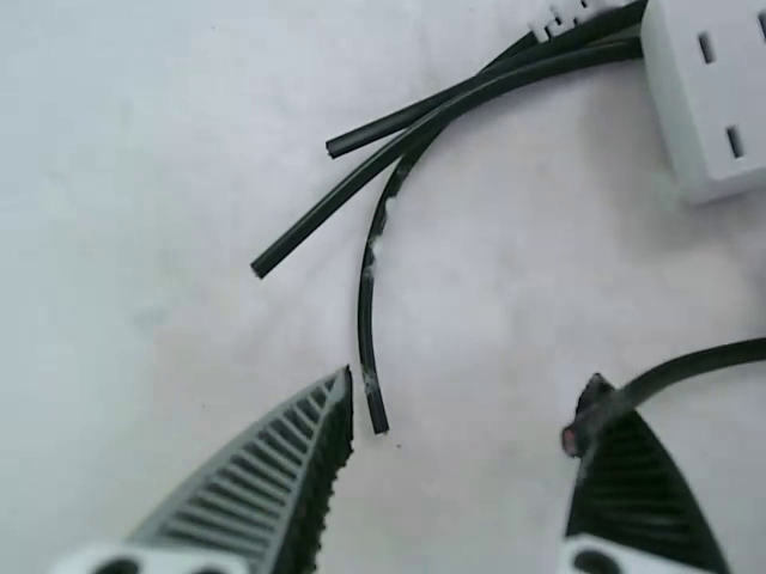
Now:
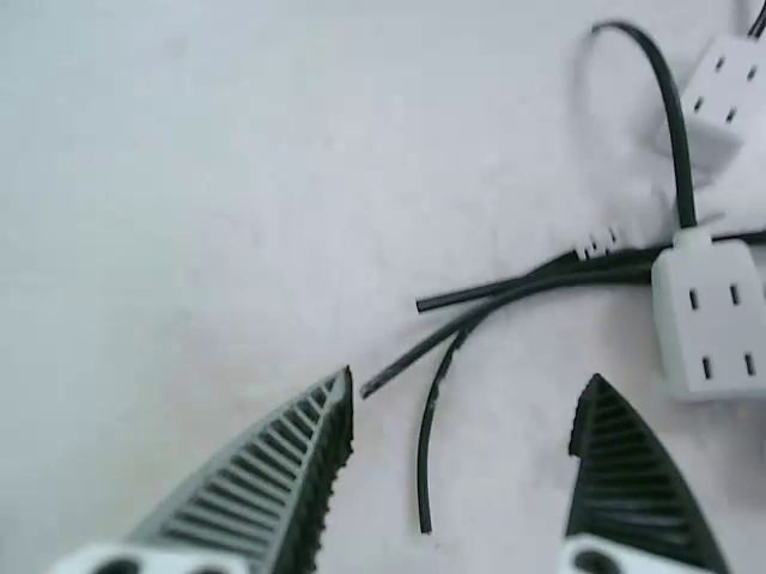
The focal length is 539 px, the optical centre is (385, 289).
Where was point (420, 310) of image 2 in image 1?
[334, 154]
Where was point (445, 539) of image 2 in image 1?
[406, 438]
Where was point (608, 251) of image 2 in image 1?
[577, 21]
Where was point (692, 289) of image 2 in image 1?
[702, 34]
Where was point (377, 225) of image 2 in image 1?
[270, 55]
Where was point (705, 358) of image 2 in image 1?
[730, 128]
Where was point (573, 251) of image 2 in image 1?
[530, 33]
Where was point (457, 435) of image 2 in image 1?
[406, 306]
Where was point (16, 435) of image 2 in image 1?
out of view
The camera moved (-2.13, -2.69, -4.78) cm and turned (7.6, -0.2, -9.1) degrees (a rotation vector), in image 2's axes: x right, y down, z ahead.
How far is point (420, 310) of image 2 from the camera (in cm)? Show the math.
Match in image 1: (334, 154)
Lens distortion: small
With the camera's turn undone = (334, 154) rotated by (-7.6, 0.2, 9.1) degrees = (353, 222)
Parallax in y = 222 - 310 = -88 px
Pixels from centre = 222 - 289 = -67 px
Depth = (focal length * move down - pixels from centre * move ahead) / parallax = (539 * (-2.69) - (-67) * (-4.78)) / (-88) = (-1449.91 - 320.26) / (-88) = -1770.17 / (-88) = 20.1 cm
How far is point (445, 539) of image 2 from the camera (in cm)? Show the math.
Match in image 1: (406, 438)
Lens distortion: small
With the camera's turn undone = (406, 438) rotated by (-7.6, 0.2, 9.1) degrees = (378, 520)
Parallax in x = 378 - 445 = -67 px
Pixels from centre = 378 - 385 = -7 px
Depth = (focal length * move right - pixels from centre * move ahead) / parallax = (539 * (-2.13) - (-7) * (-4.78)) / (-67) = (-1148.07 - 33.46) / (-67) = -1181.53 / (-67) = 17.6 cm
